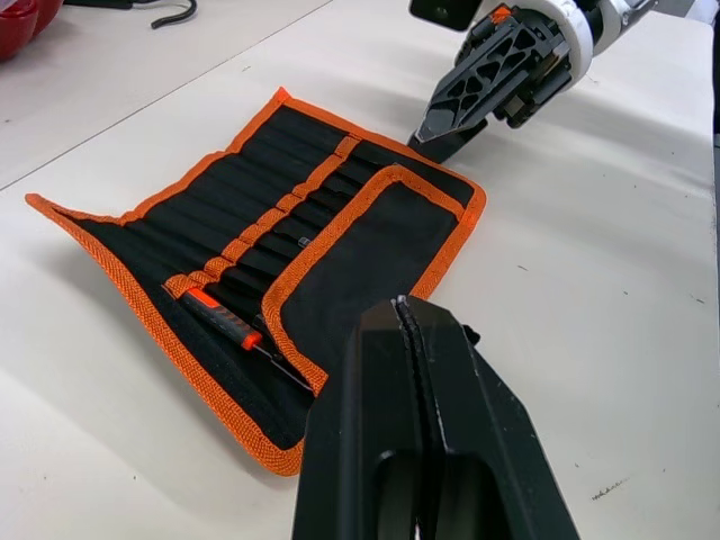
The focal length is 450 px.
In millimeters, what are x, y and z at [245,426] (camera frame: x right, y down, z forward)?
(-42, 59, 165)

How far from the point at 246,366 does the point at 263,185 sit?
116 mm

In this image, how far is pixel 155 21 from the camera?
1.282 ft

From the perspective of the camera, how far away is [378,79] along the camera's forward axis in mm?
354

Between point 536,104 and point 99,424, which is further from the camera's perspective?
point 536,104

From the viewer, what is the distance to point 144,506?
5.81 inches

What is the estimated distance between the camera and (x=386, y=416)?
59 mm

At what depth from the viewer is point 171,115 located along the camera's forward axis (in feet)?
0.991

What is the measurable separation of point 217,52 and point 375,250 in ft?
0.826

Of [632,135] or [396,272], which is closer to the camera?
[396,272]

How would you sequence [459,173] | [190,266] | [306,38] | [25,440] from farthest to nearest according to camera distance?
1. [306,38]
2. [459,173]
3. [190,266]
4. [25,440]

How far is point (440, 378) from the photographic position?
0.066 meters

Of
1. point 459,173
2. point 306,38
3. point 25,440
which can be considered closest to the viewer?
point 25,440

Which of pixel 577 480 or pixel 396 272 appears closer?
pixel 577 480

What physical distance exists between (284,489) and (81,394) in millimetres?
88

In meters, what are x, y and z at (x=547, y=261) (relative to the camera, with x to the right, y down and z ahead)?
(0.101, -0.003, 0.239)

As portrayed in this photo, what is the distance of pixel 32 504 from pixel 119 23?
401mm

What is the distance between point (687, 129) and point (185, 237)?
1.243 feet

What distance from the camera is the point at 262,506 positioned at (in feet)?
0.493

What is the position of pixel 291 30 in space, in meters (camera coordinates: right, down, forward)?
(-0.062, -0.218, 0.407)

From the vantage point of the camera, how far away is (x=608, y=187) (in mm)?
287

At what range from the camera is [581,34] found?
0.801 feet

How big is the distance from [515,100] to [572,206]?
0.074m
